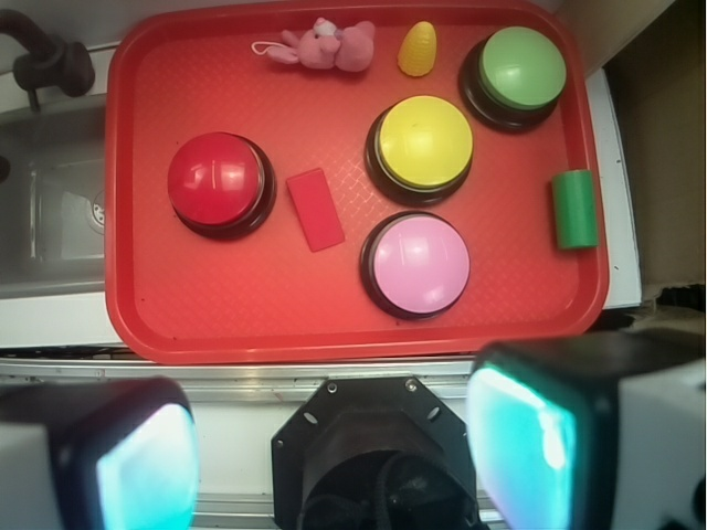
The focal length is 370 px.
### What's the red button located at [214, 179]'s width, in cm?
It measures about 7.1 cm.

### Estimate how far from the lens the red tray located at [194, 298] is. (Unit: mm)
The camera is 297 mm from the red tray located at [194, 298].

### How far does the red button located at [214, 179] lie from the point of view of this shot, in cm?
It's roughly 26.6 cm from the lens.

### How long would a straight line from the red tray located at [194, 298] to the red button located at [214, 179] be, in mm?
Somewhere around 99 mm.

